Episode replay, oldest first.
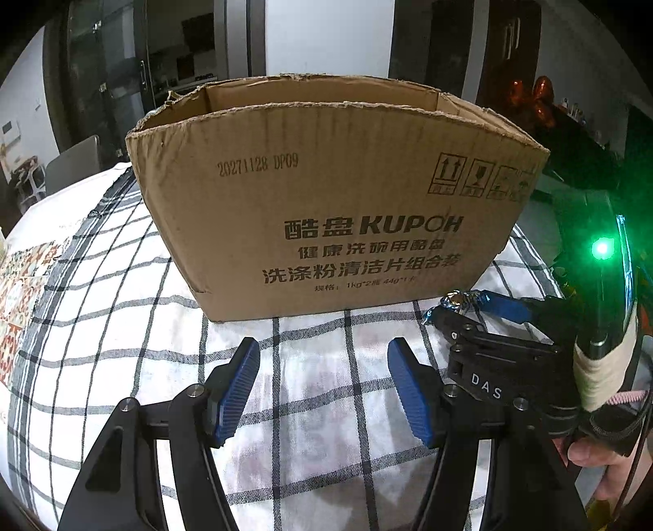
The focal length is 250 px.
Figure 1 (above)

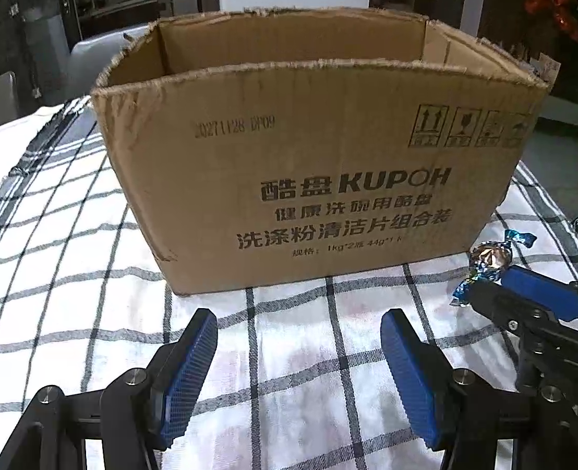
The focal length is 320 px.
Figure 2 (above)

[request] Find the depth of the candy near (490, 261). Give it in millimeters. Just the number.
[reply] 147
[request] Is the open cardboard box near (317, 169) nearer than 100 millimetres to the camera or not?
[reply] No.
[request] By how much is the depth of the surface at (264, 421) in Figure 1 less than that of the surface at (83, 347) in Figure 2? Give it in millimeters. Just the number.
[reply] 44
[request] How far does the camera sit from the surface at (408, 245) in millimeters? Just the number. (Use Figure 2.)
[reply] 209
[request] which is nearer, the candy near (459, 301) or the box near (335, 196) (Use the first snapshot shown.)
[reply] box
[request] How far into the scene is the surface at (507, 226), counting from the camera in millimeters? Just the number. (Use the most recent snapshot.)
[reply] 254
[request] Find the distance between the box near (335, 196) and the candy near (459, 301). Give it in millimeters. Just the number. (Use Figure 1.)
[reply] 145
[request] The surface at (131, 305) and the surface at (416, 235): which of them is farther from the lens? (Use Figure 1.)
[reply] surface at (131, 305)
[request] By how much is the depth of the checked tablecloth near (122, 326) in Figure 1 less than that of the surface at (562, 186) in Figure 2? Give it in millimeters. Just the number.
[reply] 1322
